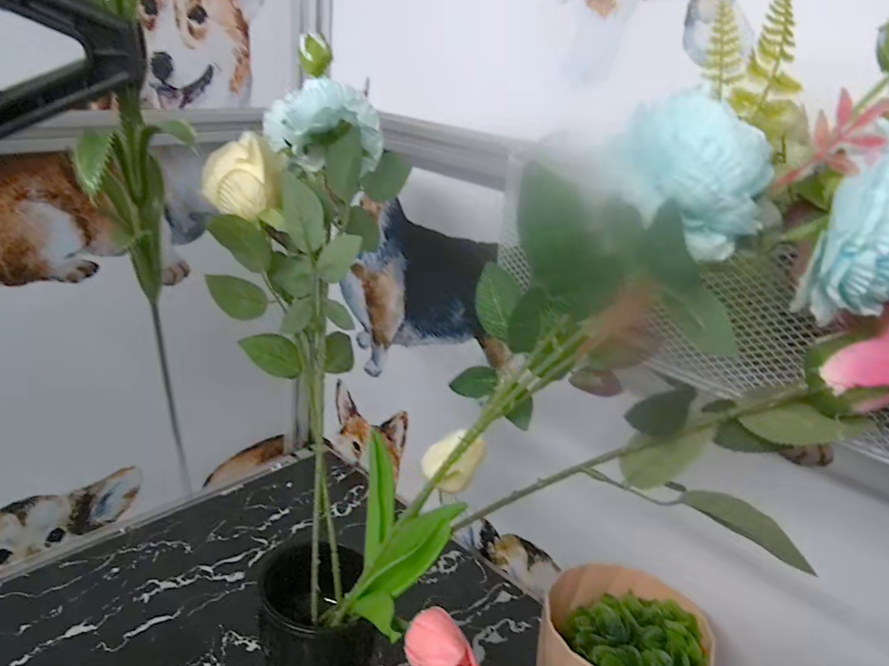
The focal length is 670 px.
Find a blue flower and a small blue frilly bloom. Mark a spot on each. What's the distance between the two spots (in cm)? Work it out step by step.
Blue flower: pixel (301, 122), depth ≈ 51.1 cm
Small blue frilly bloom: pixel (880, 243), depth ≈ 25.7 cm
Gap across the image ≈ 29.6 cm
Depth gap = 51.1 − 25.7 = 25.4 cm
Straight-line distance = √(gap across the image² + depth gap²) = √(29.6² + 25.4²) = 39.0 cm
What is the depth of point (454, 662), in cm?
33.4
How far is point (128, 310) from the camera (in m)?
0.769
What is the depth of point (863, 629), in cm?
53.9
